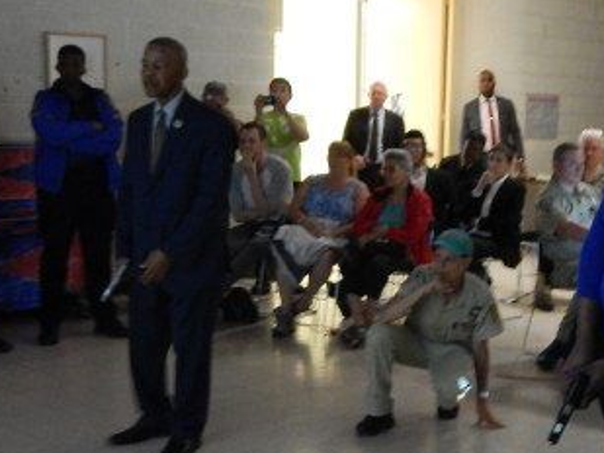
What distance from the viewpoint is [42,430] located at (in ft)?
15.2

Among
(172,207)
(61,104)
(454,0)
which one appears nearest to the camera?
(172,207)

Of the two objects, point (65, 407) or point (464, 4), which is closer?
point (65, 407)

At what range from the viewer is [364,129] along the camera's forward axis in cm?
921

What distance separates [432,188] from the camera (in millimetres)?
7053

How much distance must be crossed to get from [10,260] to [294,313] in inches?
66.0

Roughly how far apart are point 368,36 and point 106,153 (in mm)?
5127

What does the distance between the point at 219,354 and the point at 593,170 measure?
244 centimetres

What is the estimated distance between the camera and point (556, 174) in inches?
248

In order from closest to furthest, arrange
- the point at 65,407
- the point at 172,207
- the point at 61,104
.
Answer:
the point at 172,207, the point at 65,407, the point at 61,104

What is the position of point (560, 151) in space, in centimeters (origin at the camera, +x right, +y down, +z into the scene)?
(147, -43, 630)

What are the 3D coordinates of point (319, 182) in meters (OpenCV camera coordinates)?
(0.11, -0.26, 6.66)

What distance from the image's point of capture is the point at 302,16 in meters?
11.2

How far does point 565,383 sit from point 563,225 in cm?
392

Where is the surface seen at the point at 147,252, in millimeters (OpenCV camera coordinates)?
(-566, 101, 4208)

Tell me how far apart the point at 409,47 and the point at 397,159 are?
16.0ft

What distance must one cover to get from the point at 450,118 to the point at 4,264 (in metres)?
5.16

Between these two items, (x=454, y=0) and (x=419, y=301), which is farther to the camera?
(x=454, y=0)

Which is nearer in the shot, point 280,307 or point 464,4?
point 280,307

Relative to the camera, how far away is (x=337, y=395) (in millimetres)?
5174

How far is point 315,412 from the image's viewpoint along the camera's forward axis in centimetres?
489

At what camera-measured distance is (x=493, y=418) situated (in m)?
4.77

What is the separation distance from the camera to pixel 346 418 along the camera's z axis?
4802 mm
